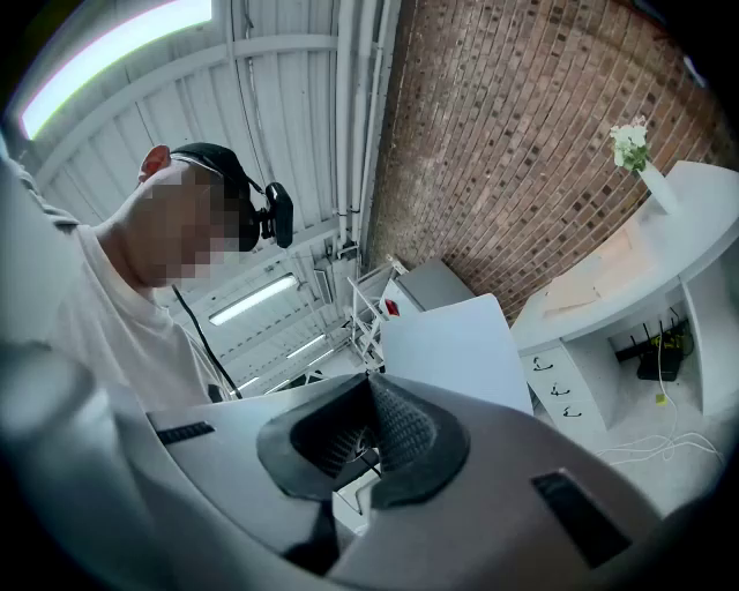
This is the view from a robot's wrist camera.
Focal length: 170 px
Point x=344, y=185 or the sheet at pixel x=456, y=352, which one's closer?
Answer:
The sheet at pixel x=456, y=352 is closer.
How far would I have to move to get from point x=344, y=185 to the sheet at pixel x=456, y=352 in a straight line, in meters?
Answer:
About 1.76 m, straight-line.
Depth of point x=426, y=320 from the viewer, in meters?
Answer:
It's 0.28 m away.
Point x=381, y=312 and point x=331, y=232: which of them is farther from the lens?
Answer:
Probably point x=331, y=232.
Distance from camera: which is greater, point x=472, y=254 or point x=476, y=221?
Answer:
Point x=472, y=254, I'd say.
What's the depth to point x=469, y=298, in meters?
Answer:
Depth: 1.34 m.
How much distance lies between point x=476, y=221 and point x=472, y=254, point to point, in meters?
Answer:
It's about 0.28 m.
